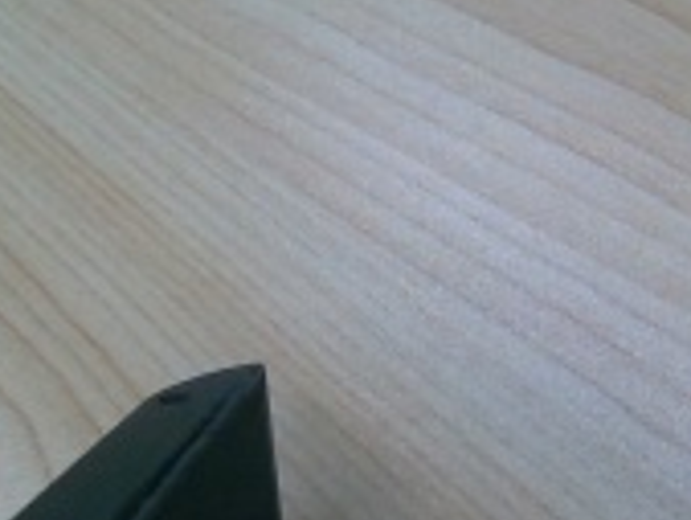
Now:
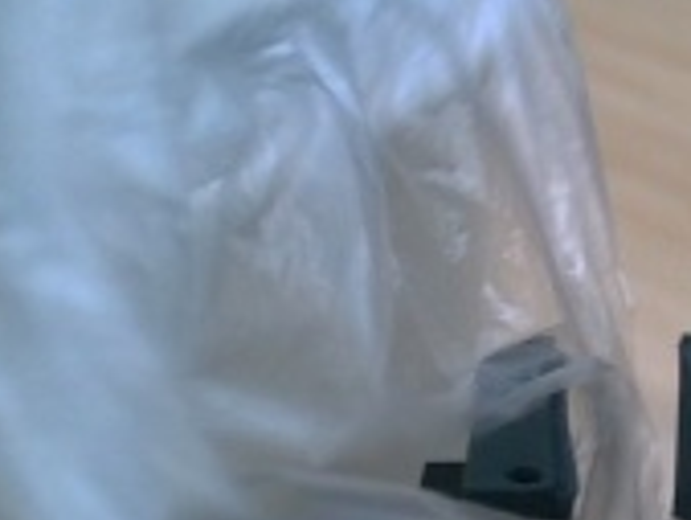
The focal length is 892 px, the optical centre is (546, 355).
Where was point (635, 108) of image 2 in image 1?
out of view
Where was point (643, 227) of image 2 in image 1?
out of view
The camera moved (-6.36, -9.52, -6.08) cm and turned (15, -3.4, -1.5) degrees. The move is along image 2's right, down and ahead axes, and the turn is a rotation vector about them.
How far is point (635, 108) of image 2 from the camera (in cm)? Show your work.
In image 1: out of view, so can't triangulate
Depth ≈ 40.2 cm
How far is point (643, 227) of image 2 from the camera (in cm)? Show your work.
In image 1: out of view, so can't triangulate
Depth ≈ 34.1 cm
